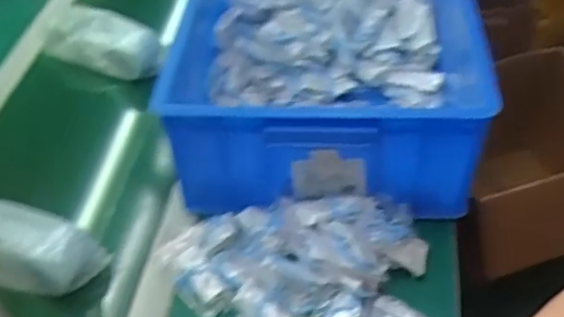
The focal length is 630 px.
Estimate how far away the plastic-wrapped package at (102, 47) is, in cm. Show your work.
Endpoints: (49, 29), (159, 65)
Actual size ≈ 17.1 cm
Apparent size = √((159 − 49)² + (65 − 29)²) = 116 px
Distance = focal length × actual size / apparent size = 630 × 17.1 / 116 = 92.9 cm
